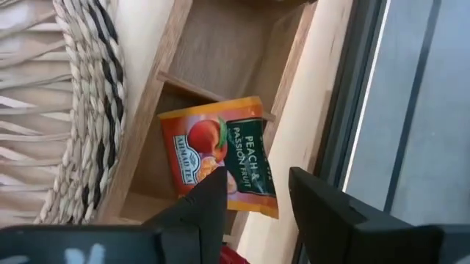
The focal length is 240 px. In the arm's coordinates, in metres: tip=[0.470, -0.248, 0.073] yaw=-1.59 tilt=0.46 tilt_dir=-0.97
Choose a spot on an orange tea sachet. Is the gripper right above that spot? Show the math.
Orange tea sachet: pixel (213, 132)
Going straight down, the gripper lands at: (236, 161)
Error right in the picture ≈ -0.009 m
Error up in the picture ≈ 0.016 m
Picture right, in the arm's axes = (cos(yaw), sin(yaw)) = (cos(-1.59), sin(-1.59)) = (-0.019, -1.000)
Picture up, in the arm's axes = (-sin(yaw), cos(yaw)) = (1.000, -0.019)
Move = error right × picture right + error up × picture up = -0.009 × (-0.019, -1.000) + 0.016 × (1.000, -0.019) = (0.016, 0.009) m
New position = tip + move = (0.470, -0.248) + (0.016, 0.009) = (0.486, -0.239) m
Length of the move = √(0.016² + 0.009²) = 0.018 m
Lined up (within 0.02 m)? 0.018 < 0.02, so yes
